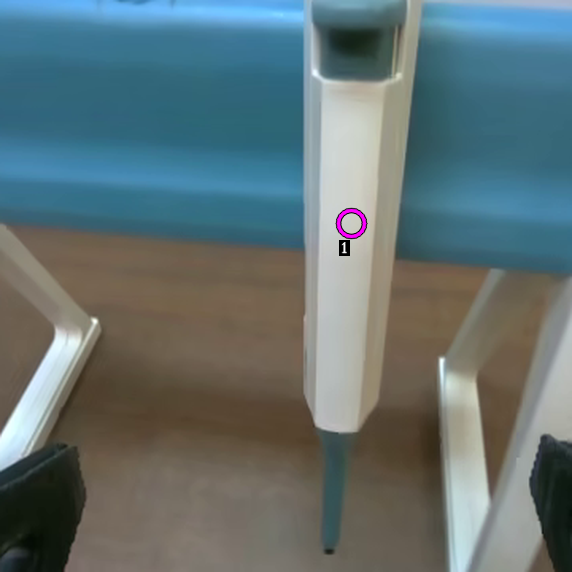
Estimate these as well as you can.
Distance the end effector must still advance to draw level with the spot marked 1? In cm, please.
5.3 centimetres
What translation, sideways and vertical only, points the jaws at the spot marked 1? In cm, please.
right 1.0 centimetres, up 2.5 centimetres
